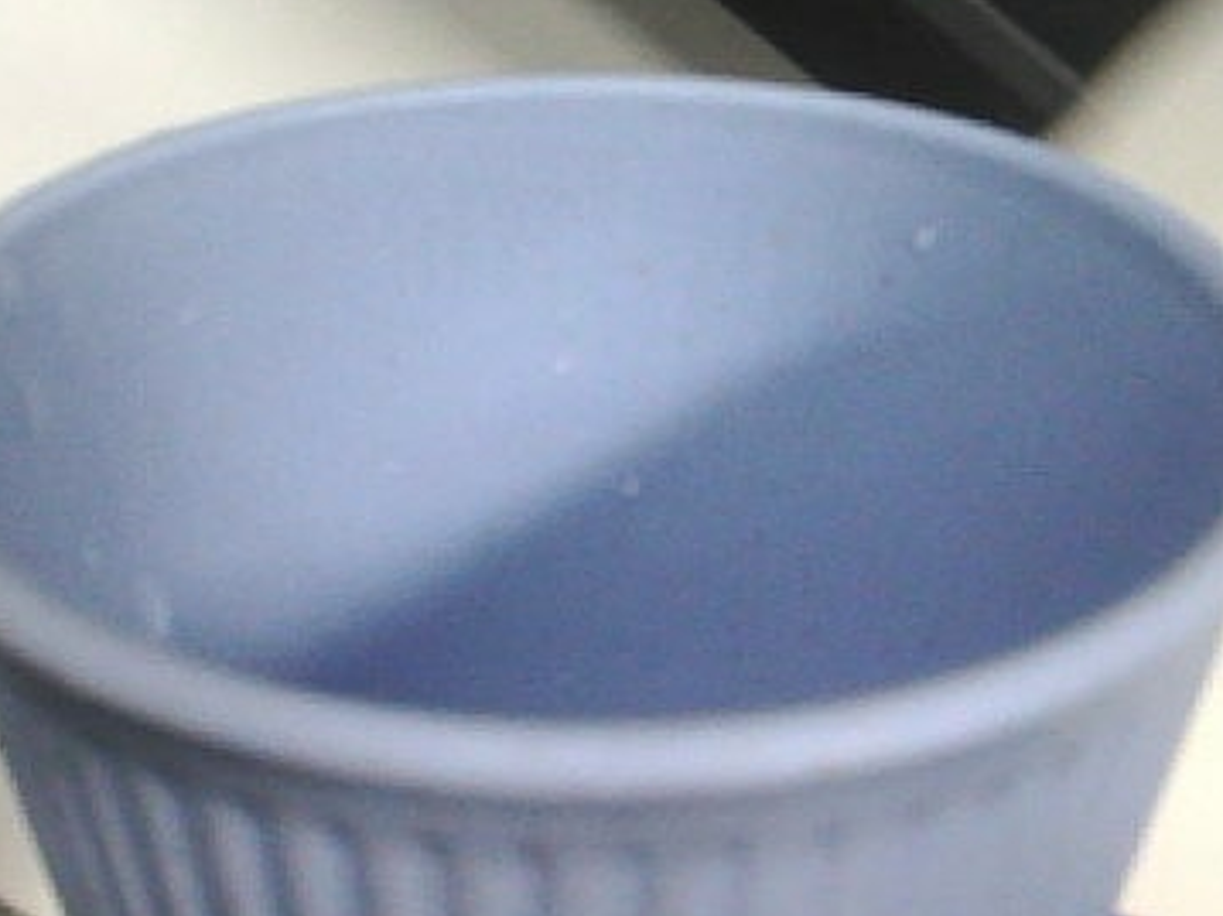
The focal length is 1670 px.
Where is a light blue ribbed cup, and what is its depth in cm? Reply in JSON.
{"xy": [589, 572], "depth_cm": 15.5}
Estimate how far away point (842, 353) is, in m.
0.143
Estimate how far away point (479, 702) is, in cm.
15.6
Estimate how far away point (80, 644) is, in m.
0.077
